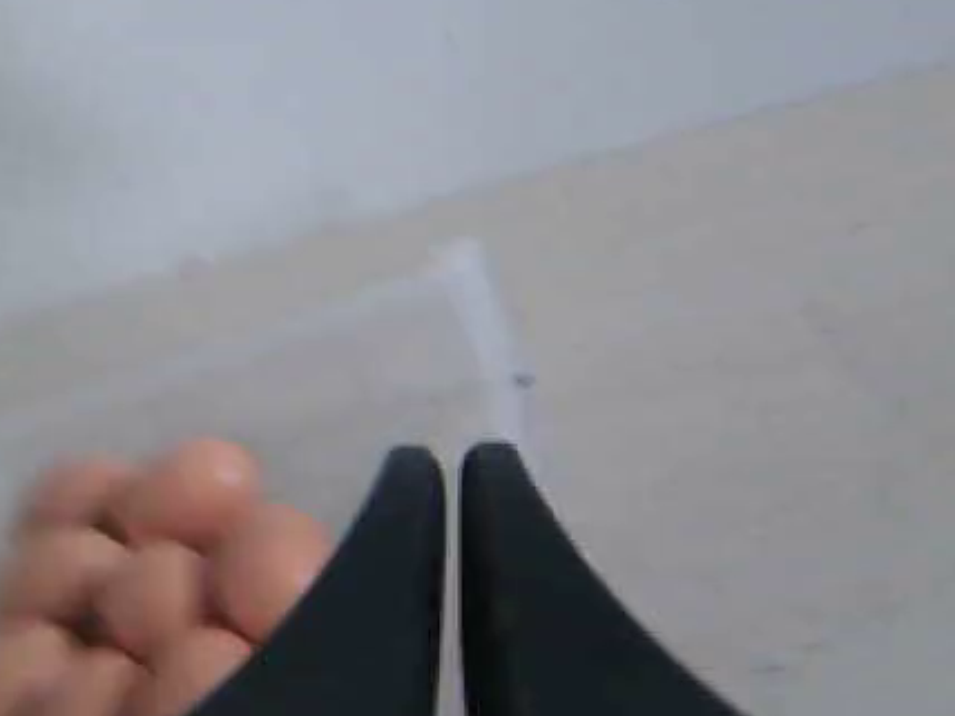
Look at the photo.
Quick one: fingertip distance to the eggs at (128, 594) (inches)?
Answer:
12.2
